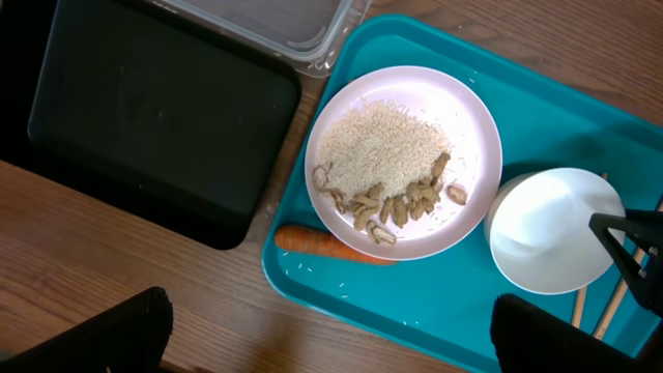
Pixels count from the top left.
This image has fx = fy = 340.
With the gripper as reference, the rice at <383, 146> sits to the right.
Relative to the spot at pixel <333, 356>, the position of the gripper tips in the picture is higher.
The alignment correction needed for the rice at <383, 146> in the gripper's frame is 5 centimeters to the right and 4 centimeters down.
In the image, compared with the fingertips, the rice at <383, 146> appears higher.
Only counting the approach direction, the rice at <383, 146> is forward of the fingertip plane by 24 centimeters.
